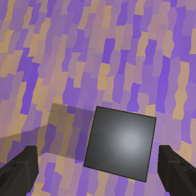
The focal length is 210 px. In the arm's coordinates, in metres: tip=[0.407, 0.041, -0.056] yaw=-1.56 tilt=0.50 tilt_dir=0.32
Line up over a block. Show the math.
Block: at (120, 143)
Going straight down, the gripper lands at: (106, 154)
Error right in the picture ~ 0.011 m
Error up in the picture ~ 0.008 m
Picture right, in the arm's axes = (cos(yaw), sin(yaw)) = (cos(-1.56), sin(-1.56)) = (0.011, -1.000)
Picture up, in the arm's axes = (-sin(yaw), cos(yaw)) = (1.000, 0.011)
Move = error right * picture right + error up * picture up = 0.011 * (0.011, -1.000) + 0.008 * (1.000, 0.011) = (0.008, -0.011) m
New position = tip + move = (0.407, 0.041) + (0.008, -0.011) = (0.415, 0.030) m
Length of the move = sqrt(0.008**2 + (-0.011)**2) = 0.014 m
Already lined up (within 0.02 m)? 0.014 < 0.02, so yes
